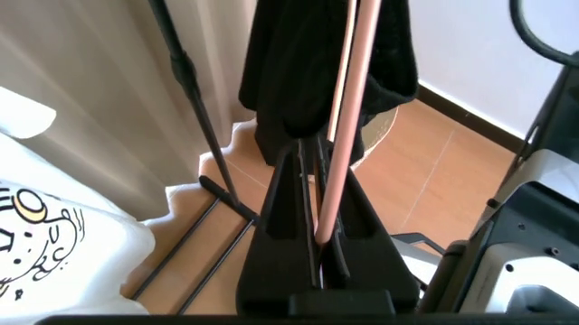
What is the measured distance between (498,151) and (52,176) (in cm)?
171.0

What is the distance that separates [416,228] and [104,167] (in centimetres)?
114.7

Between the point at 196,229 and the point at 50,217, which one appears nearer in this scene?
the point at 50,217

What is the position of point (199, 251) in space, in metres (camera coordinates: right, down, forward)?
(-0.356, 0.346, 1.168)

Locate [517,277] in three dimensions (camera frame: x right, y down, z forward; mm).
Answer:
(233, 116, 299)

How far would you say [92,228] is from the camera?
56.5cm

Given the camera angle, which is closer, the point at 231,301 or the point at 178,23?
the point at 178,23

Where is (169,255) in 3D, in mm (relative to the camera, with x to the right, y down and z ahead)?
(-465, 357, 1142)

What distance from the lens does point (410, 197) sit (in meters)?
1.301

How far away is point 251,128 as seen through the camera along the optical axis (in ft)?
4.615

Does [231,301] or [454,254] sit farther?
[231,301]

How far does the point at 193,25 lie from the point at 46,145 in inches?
16.76

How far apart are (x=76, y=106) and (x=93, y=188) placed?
21.2 cm

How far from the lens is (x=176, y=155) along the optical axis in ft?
3.362

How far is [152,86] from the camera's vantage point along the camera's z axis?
75.3 centimetres

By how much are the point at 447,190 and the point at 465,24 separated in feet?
2.257

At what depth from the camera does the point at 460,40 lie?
119.4cm

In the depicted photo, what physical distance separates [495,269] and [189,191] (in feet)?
3.793

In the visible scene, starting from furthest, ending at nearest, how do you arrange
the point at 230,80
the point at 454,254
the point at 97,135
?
1. the point at 230,80
2. the point at 97,135
3. the point at 454,254

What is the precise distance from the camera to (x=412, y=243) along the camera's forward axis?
0.995 metres

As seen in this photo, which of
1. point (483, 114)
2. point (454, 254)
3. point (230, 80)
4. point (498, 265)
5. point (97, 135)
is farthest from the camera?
point (483, 114)

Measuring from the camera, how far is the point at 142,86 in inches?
28.21

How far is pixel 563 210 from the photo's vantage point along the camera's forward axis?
334mm
